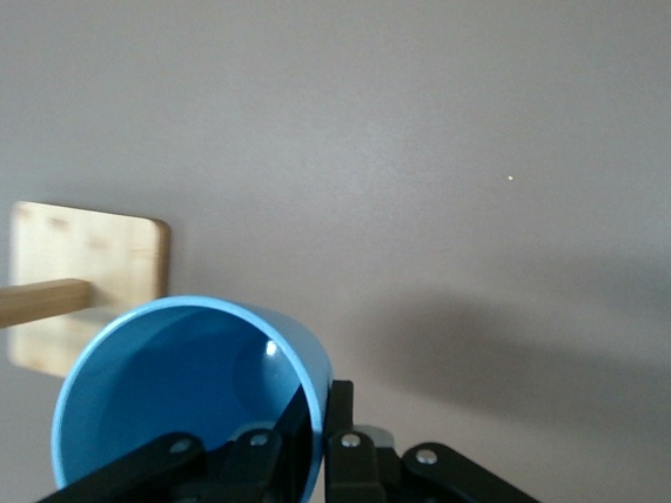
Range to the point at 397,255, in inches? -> 13.3 inches
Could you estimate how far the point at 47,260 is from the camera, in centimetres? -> 43.1 centimetres
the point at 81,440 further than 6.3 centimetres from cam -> yes
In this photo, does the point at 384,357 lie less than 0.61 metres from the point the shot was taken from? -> yes
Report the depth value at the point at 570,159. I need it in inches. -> 11.7 inches
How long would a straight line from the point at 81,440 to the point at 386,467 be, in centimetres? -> 10.0 centimetres
